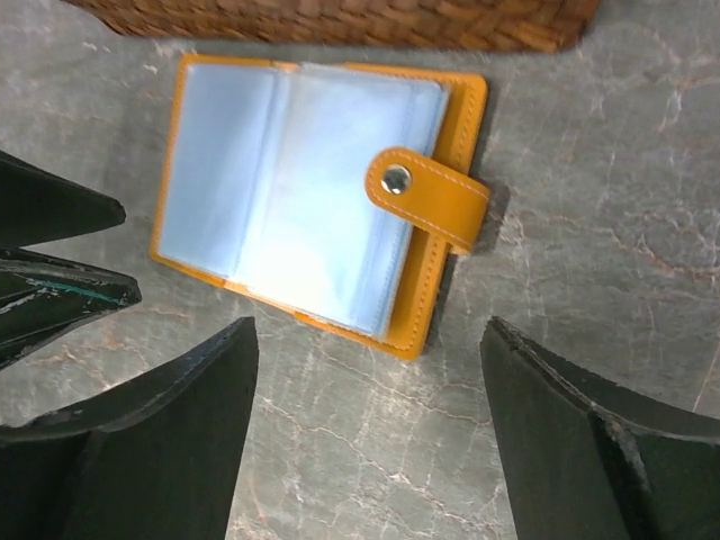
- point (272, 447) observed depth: 21.7 cm
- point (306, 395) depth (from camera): 20.8 cm
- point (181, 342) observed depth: 24.8 cm
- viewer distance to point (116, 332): 27.5 cm
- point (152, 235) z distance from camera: 26.0 cm
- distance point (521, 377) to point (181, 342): 19.0 cm
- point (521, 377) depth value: 10.7 cm
